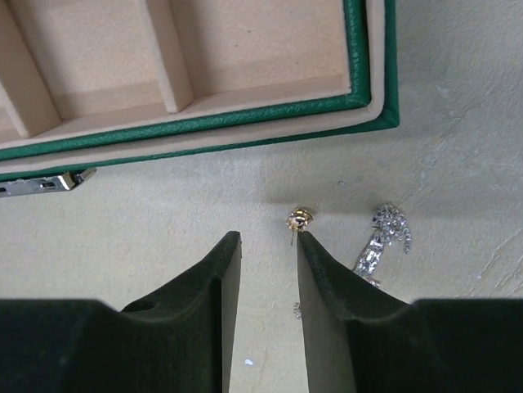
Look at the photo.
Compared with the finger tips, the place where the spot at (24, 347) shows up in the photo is lower.
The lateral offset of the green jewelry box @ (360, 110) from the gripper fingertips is 2 cm to the right.
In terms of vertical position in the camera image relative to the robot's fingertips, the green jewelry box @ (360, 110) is further up.
